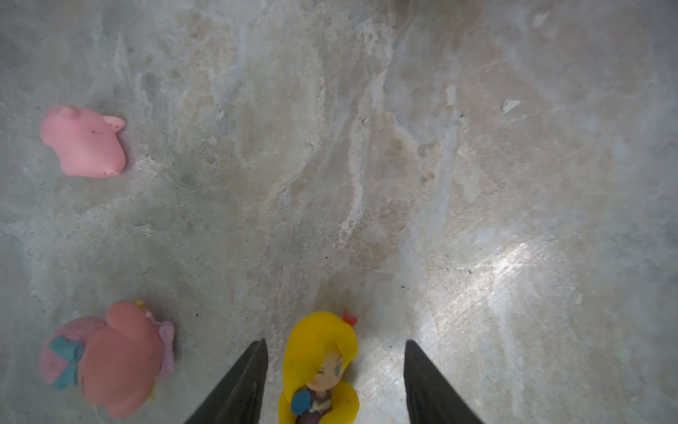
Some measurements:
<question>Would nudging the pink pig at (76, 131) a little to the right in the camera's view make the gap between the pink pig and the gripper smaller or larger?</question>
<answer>Smaller.</answer>
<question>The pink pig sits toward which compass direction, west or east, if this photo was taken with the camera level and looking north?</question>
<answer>West.</answer>
